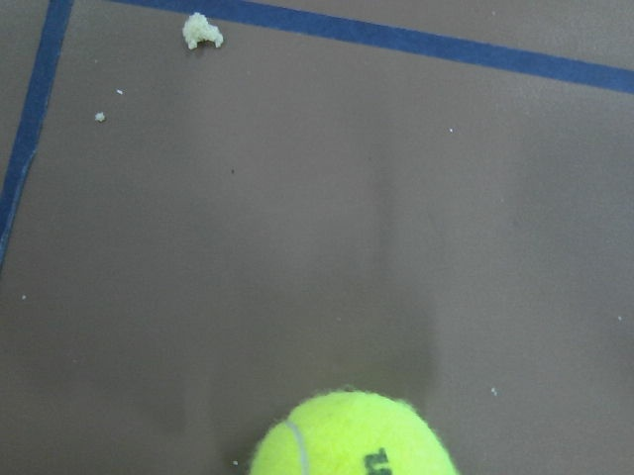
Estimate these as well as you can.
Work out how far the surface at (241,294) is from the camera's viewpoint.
The depth is 18 centimeters.
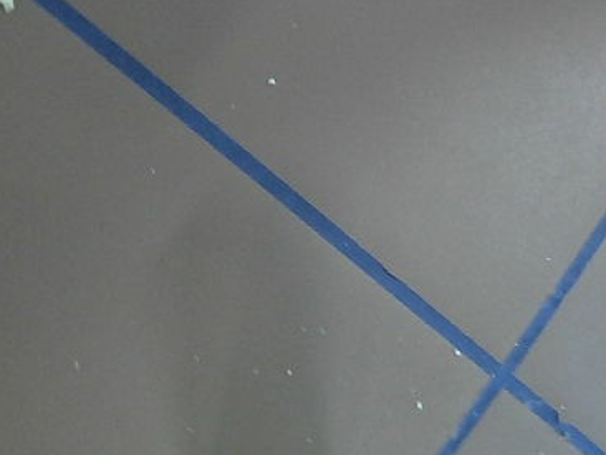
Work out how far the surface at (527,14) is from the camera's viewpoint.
The depth is 44 centimeters.
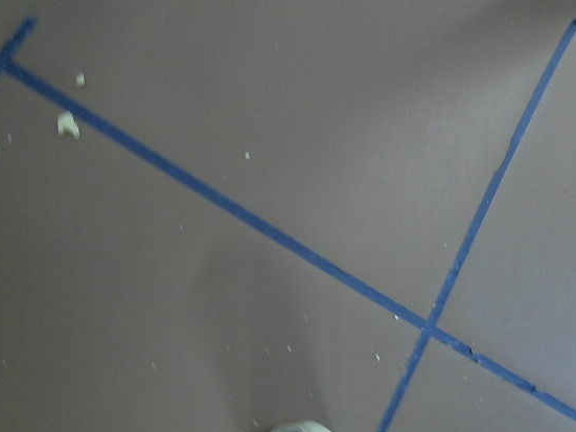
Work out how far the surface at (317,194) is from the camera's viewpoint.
The depth is 41 centimeters.
